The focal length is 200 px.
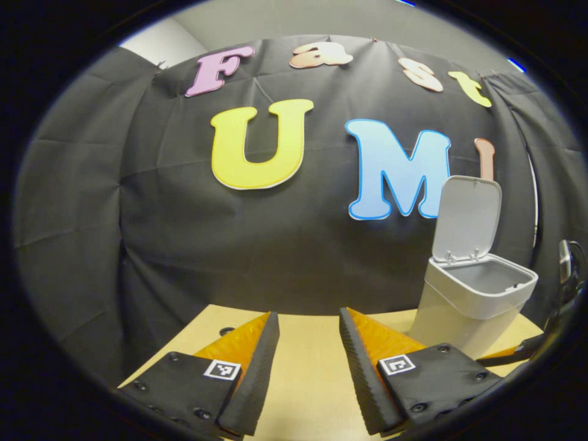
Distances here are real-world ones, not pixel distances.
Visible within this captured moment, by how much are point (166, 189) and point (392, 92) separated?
3.043 ft

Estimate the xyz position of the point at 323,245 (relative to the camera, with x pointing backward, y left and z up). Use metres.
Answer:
(-0.564, -0.085, -0.082)

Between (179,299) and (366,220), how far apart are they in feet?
2.550

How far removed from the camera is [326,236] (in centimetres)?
56.1

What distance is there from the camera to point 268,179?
566 mm

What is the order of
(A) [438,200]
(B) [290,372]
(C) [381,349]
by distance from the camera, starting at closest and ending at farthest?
(C) [381,349] → (B) [290,372] → (A) [438,200]

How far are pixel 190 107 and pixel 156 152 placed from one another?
0.248 meters

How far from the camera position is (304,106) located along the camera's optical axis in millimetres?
546

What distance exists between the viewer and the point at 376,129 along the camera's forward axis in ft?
1.695

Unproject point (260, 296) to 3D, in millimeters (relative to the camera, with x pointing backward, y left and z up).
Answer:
(-602, 116, -284)

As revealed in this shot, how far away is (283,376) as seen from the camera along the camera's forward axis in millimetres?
321

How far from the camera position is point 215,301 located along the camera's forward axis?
2.053 feet

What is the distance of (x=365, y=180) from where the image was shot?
0.528 m

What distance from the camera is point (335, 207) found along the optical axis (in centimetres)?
55.3

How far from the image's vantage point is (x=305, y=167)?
0.554 m

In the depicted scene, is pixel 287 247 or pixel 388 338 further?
pixel 287 247

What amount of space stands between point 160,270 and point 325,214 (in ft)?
2.236

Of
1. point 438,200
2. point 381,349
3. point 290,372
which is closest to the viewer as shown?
point 381,349

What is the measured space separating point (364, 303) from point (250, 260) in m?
0.403

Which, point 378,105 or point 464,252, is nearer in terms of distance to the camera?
point 464,252

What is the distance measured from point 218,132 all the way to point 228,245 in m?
0.434

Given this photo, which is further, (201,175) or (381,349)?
(201,175)

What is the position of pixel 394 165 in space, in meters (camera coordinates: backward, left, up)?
(-0.515, -0.299, 0.194)
